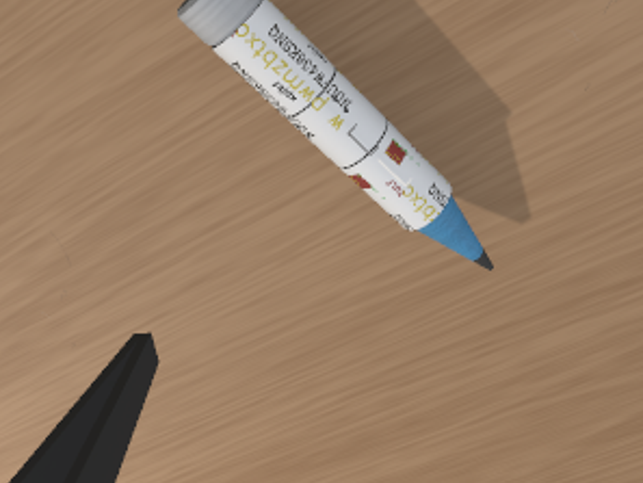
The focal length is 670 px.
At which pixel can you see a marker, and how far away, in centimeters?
(325, 107), 14.9 centimeters

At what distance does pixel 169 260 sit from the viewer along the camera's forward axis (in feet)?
0.68

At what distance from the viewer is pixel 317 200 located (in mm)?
186

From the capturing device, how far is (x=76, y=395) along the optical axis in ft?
0.83

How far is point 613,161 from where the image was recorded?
0.17m
